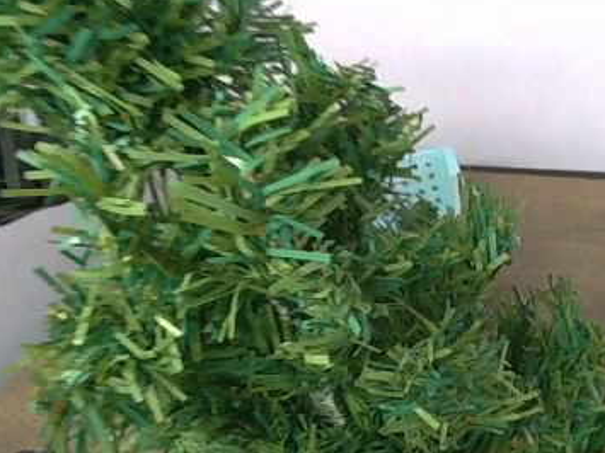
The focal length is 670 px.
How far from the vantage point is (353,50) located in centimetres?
82.9

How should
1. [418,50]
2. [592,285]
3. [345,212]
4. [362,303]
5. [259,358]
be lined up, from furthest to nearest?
[418,50]
[592,285]
[259,358]
[345,212]
[362,303]

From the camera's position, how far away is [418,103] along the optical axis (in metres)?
0.823

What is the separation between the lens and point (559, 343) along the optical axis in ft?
0.795

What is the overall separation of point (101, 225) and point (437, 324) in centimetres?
9.3

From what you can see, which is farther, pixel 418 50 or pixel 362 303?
pixel 418 50

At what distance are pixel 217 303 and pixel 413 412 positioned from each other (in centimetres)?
6.0

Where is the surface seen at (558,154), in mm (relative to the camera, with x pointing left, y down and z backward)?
(-295, -83, -752)

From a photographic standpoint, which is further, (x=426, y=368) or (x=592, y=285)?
(x=592, y=285)

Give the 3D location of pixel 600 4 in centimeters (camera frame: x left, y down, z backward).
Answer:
(-28.3, -21.1, -61.9)

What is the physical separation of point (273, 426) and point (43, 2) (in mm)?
153

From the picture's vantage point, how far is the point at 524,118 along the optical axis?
74.9cm

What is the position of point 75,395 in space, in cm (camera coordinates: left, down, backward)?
(5.6, 4.2, -16.8)

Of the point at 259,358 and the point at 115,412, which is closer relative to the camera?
the point at 115,412

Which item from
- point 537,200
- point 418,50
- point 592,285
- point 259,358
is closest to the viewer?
point 259,358

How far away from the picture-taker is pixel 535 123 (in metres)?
0.743

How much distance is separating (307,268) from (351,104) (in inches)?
2.04

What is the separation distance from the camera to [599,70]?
2.167ft

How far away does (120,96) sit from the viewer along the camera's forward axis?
0.154 metres

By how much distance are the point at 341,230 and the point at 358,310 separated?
2.8cm

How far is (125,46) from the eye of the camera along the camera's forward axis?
0.147 m

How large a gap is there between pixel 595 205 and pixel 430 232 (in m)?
0.537

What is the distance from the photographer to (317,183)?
0.514ft
